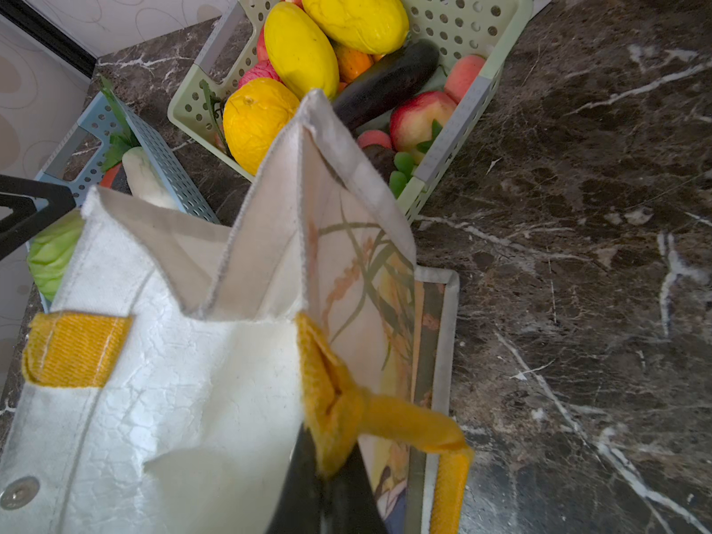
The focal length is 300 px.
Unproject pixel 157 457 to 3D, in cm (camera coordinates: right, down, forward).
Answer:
(-14.2, 12.8, 20.1)

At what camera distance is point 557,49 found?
11.54 inches

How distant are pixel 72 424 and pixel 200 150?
13.69 inches

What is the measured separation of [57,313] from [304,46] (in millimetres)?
263

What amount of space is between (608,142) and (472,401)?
0.751ft

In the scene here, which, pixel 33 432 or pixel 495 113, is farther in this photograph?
pixel 495 113

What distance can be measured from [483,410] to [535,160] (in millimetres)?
205

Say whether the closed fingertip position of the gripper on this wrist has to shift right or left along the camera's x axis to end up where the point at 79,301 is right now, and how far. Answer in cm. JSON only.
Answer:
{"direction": "left", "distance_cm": 12.9}

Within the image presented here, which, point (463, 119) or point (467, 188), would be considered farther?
point (467, 188)

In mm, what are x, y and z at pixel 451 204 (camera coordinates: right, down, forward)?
(88, -56, 292)

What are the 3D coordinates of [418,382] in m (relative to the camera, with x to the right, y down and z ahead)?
(0.053, 0.094, 0.266)

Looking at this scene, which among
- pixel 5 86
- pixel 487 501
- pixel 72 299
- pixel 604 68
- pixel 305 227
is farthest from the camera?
pixel 5 86

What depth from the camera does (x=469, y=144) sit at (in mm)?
298

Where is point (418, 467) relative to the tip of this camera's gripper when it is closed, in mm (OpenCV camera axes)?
(61, 106, 161)

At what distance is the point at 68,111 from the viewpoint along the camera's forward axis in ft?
1.805

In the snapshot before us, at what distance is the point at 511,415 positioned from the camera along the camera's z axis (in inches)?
9.71

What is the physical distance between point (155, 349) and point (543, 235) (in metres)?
0.303

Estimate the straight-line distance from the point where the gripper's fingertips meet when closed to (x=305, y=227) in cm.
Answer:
6.2

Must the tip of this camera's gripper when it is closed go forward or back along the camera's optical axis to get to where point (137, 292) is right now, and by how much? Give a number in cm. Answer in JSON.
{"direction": "forward", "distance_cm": 5.3}

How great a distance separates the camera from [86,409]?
0.530ft

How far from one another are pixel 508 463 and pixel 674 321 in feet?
0.494

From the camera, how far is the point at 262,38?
0.334 metres

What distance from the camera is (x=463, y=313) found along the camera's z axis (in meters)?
0.270

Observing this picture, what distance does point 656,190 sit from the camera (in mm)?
251

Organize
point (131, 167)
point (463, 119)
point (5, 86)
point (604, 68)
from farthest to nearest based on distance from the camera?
point (5, 86), point (131, 167), point (604, 68), point (463, 119)

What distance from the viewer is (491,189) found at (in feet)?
0.934

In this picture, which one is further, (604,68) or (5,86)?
(5,86)
